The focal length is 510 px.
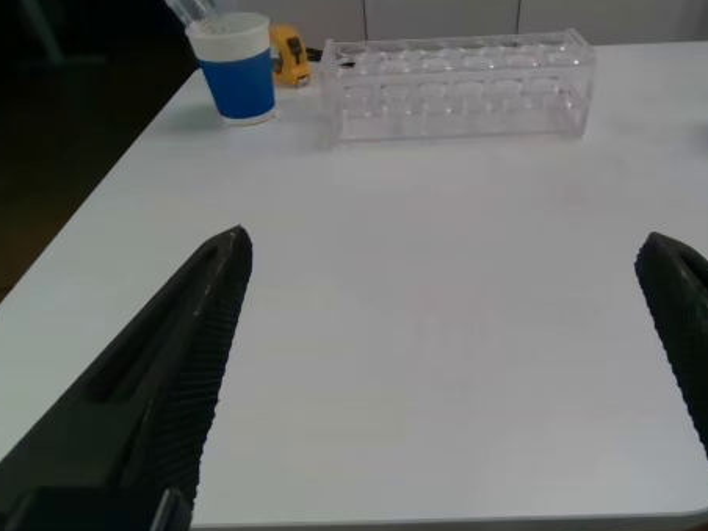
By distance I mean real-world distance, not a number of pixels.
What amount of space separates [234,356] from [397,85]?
274 millimetres

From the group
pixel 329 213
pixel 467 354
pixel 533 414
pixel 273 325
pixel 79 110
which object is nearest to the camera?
pixel 533 414

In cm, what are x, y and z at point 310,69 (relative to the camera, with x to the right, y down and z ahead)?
(-5.2, -24.1, 62.9)

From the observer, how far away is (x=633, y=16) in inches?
41.41

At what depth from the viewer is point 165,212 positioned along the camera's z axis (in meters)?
0.415

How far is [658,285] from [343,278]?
241mm

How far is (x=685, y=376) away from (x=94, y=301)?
1.113ft

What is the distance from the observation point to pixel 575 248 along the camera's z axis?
1.083ft

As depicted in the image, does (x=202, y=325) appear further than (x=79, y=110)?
No

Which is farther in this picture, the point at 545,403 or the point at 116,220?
the point at 116,220

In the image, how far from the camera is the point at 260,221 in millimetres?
392

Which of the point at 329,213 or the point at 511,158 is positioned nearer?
the point at 329,213

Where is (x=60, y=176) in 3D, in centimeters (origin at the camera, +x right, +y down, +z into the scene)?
(-115.0, -35.2, 208.2)

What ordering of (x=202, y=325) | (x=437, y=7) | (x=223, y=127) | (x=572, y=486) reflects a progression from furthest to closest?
(x=437, y=7) > (x=223, y=127) > (x=572, y=486) > (x=202, y=325)

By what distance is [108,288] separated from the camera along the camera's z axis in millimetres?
349

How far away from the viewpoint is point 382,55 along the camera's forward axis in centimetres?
45.9

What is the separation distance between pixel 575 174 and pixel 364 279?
8.11 inches

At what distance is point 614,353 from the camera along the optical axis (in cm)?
26.2

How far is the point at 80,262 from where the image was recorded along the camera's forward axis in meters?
0.376

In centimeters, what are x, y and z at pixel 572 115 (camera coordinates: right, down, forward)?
(19.8, -13.6, 44.2)

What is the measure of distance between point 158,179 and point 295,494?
0.323 meters

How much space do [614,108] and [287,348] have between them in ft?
1.332

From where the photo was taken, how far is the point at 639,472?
21.3 cm
